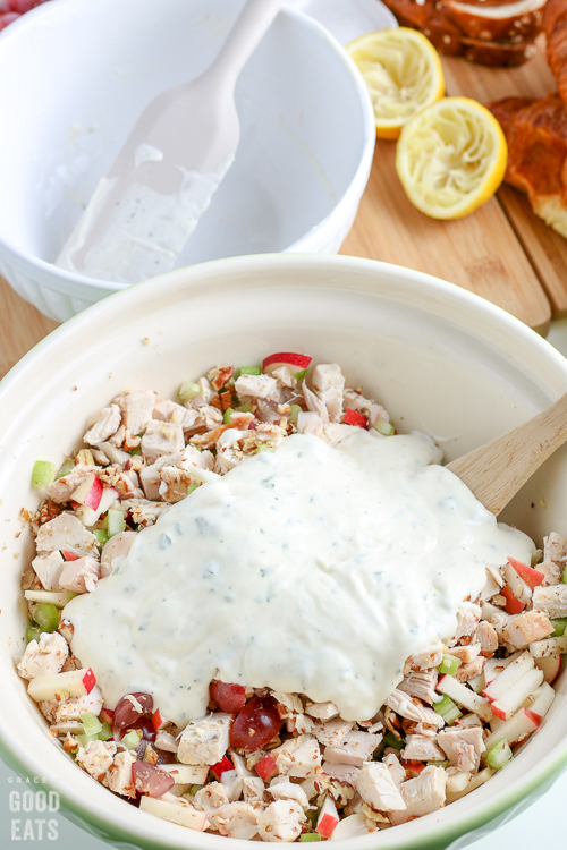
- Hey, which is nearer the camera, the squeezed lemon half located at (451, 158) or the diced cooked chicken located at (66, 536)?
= diced cooked chicken
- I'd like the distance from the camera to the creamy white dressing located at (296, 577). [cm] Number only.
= 42.3
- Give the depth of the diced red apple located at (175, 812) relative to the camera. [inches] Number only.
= 15.6
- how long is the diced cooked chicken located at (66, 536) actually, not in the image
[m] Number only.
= 0.023
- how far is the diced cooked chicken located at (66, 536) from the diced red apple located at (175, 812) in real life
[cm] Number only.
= 11.4
